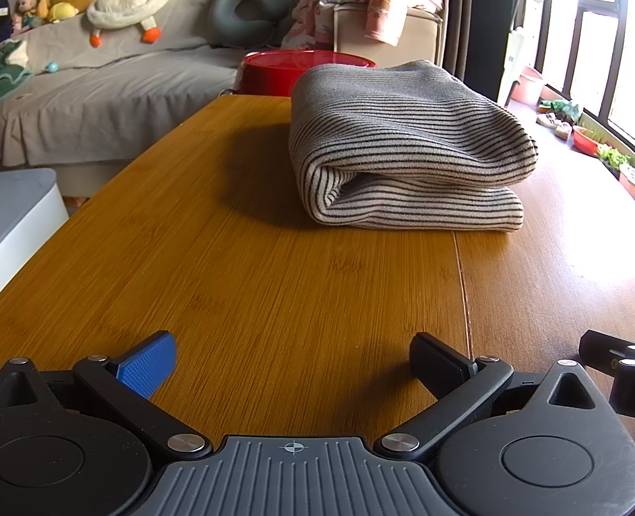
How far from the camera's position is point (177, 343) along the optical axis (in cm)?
15.6

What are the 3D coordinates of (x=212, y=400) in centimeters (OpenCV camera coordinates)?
(-4.2, 5.9, 13.7)

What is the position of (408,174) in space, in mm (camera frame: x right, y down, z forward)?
(53, -48, 202)

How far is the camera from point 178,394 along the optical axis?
13.6cm

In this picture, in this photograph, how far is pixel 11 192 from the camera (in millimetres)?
484

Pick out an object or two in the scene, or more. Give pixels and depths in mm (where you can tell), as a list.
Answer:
- grey-covered sofa (88, 90): 881 mm
- grey neck pillow (245, 9): 1117 mm
- red basin (292, 70)

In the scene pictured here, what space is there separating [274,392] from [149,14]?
162.0 centimetres

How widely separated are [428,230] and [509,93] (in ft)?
5.650

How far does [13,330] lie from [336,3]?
33.56 inches

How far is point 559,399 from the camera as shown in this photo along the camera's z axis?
0.081m

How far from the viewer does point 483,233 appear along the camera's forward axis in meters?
0.234

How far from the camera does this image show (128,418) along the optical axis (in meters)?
0.067

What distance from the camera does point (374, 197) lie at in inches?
8.46

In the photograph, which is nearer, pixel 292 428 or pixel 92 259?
pixel 292 428

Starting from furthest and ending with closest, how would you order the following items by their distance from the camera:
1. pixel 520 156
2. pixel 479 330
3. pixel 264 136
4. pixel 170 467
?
pixel 264 136 → pixel 520 156 → pixel 479 330 → pixel 170 467

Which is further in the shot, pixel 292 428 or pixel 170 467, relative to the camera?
pixel 292 428

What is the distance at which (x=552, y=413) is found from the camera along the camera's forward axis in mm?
65

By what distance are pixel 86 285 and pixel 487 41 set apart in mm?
1419
